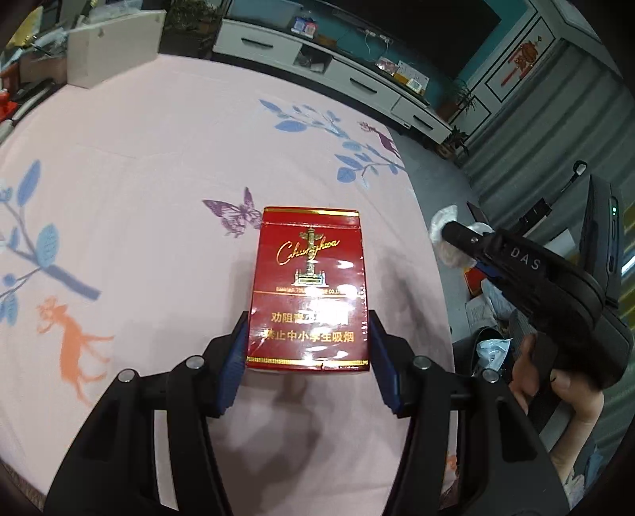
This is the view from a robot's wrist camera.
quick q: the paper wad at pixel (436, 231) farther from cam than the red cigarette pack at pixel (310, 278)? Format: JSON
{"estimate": true}
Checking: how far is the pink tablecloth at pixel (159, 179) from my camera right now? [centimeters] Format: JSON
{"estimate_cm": 19.0}
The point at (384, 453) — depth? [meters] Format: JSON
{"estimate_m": 0.148}
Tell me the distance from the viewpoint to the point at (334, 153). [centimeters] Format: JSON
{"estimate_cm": 32.7}
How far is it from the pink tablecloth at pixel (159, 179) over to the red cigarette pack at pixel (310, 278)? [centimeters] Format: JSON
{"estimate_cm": 18.0}
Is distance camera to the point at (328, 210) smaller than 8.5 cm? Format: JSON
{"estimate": false}
